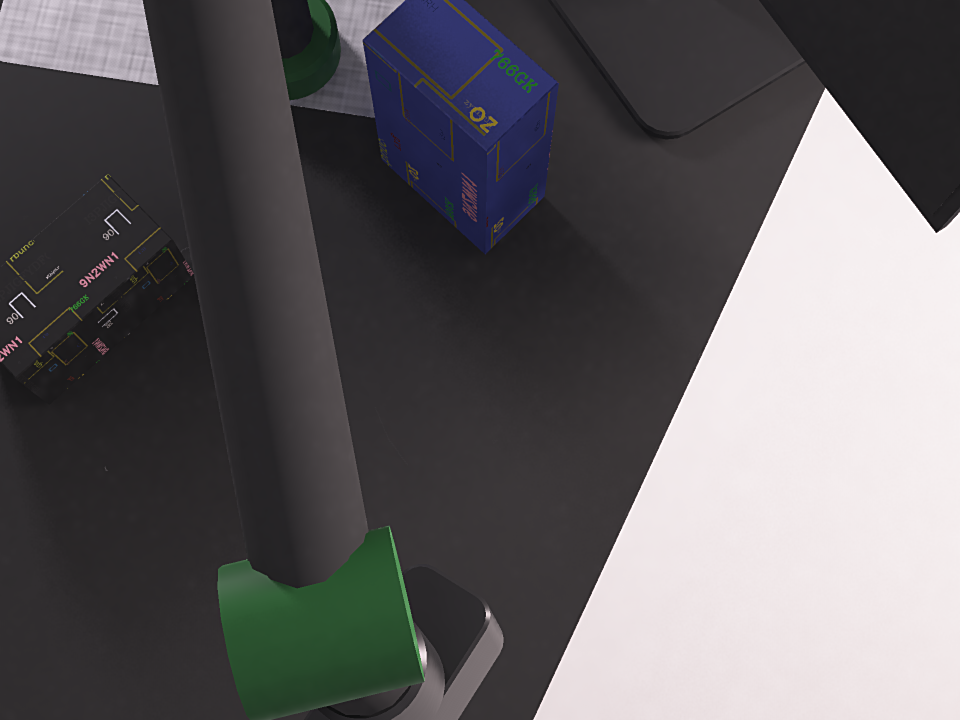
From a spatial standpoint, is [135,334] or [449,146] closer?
[449,146]

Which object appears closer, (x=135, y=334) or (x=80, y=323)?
(x=80, y=323)

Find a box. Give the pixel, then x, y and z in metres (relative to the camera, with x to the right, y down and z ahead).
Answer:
[461, 115], at (-0.010, -0.135, 0.796)

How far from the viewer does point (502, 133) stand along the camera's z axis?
0.794 meters

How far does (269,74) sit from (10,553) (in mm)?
521

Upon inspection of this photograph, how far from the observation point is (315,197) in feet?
3.186

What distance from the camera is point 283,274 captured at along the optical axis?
49.1 cm

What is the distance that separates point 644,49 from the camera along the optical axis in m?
0.988

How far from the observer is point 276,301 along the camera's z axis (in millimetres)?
489

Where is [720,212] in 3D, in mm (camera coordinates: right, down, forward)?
(162, -99, 969)

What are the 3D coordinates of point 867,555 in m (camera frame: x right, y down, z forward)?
(0.488, 0.246, 1.812)

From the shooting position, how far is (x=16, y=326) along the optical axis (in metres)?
0.873

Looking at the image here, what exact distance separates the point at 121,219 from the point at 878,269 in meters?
1.265

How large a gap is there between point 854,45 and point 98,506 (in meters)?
0.543

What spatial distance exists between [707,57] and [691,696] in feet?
3.291

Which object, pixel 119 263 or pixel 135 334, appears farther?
pixel 135 334

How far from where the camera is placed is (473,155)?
815mm

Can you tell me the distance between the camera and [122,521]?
915mm
